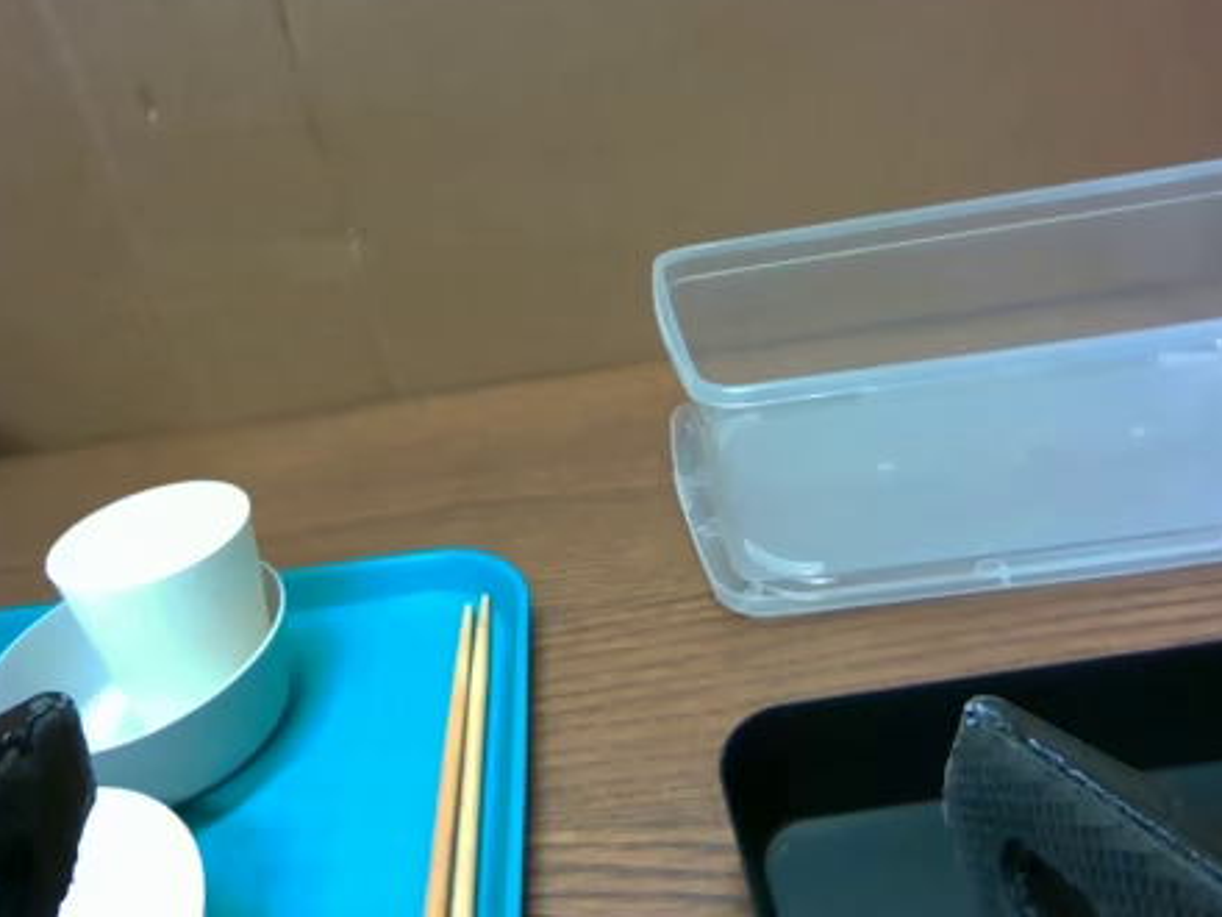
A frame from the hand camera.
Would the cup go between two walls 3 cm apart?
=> no
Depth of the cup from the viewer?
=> I'd estimate 34.2 cm.
